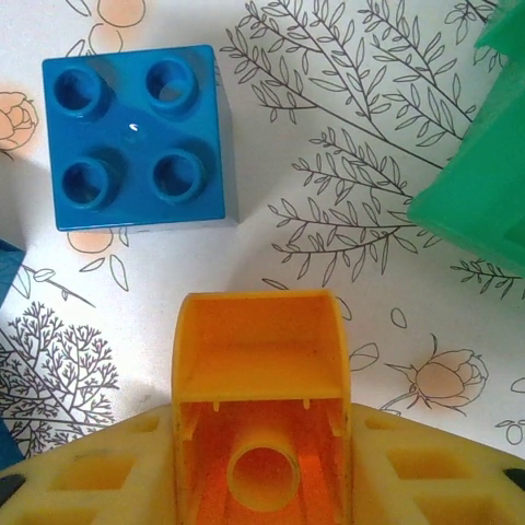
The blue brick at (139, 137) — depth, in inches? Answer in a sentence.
The blue brick at (139, 137) has a depth from the camera of 3.0 in.
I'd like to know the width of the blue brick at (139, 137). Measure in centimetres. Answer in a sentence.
The physical width of the blue brick at (139, 137) comes out to 3.2 cm.
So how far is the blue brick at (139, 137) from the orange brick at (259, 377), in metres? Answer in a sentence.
The vector from the blue brick at (139, 137) to the orange brick at (259, 377) has a length of 0.051 m.
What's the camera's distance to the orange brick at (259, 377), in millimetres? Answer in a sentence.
The camera is separated from the orange brick at (259, 377) by 86 mm.
